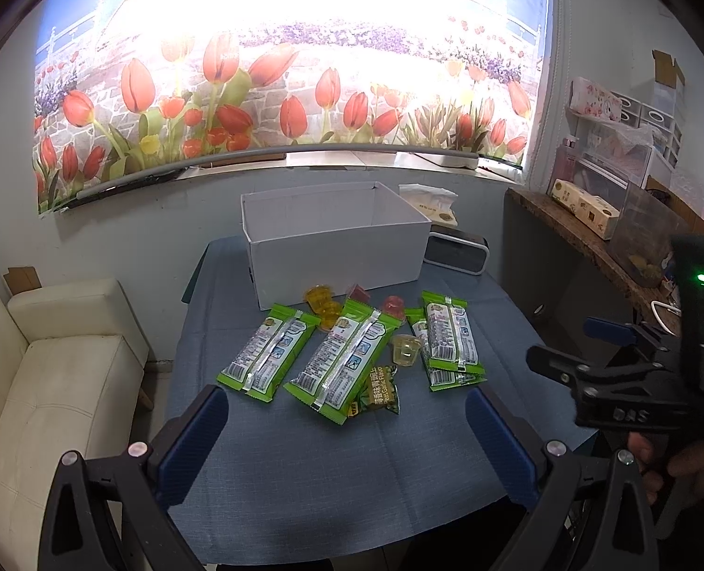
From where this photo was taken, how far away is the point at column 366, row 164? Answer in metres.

0.696

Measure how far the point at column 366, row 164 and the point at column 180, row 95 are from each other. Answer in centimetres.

48.9

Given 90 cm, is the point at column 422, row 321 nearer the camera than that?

Yes

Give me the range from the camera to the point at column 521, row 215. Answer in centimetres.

85.7

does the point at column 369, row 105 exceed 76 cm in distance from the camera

No

